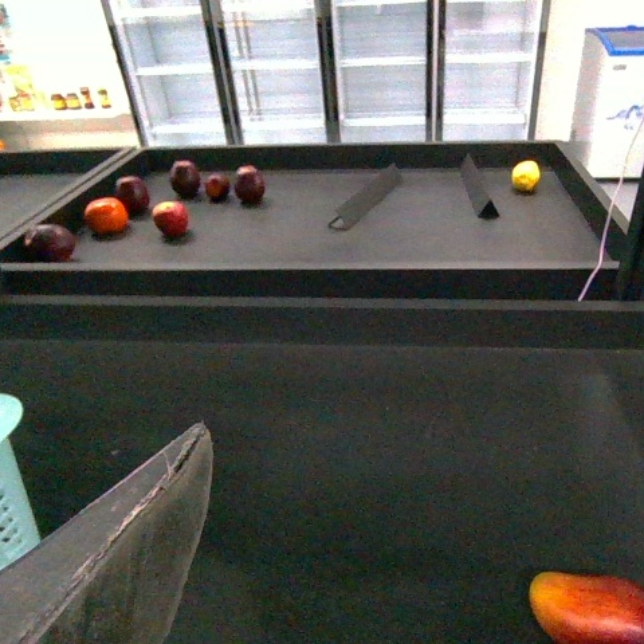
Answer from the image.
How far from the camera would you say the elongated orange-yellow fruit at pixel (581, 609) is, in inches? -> 17.0
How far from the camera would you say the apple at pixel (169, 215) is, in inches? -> 45.6
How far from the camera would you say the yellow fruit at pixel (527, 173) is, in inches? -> 52.5
